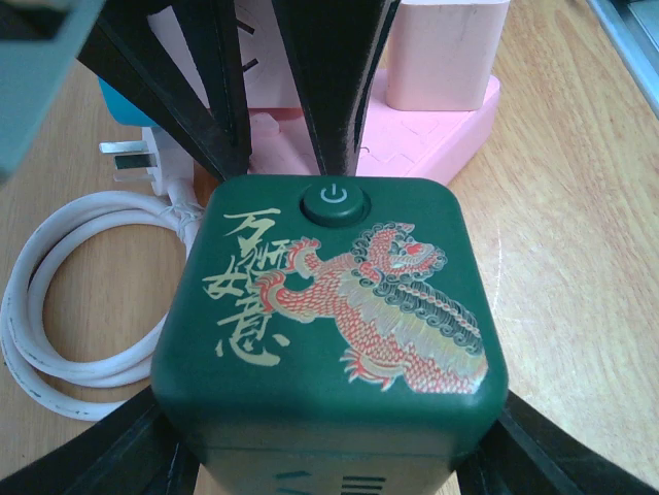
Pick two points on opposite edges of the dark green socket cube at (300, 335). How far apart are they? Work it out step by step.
Physical size ≈ 5.4 cm
Edge pixels: (162, 335), (495, 335)
Size in the image = 495 - 162 = 333 px
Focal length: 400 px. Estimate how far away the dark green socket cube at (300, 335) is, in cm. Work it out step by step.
Depth = focal length * physical size / size in the image = 400 * 5.4 / 333 = 6.5 cm
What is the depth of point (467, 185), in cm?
20.6
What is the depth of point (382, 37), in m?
0.09
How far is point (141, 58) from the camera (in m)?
0.10
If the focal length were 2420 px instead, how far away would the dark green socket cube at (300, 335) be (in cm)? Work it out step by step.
Depth = focal length * physical size / size in the image = 2420 * 5.4 / 333 = 39.2 cm
